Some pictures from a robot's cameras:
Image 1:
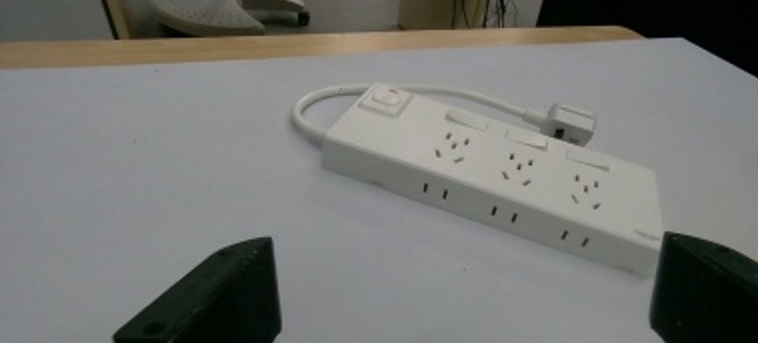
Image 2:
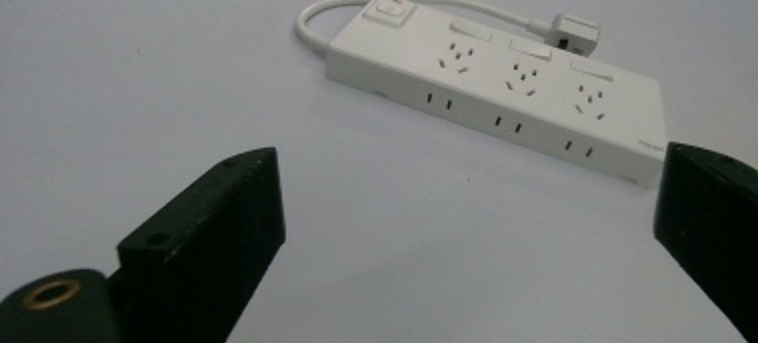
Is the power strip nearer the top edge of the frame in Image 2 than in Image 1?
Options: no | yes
yes

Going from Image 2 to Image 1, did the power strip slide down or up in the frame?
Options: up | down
down

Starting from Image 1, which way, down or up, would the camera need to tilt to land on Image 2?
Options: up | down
down

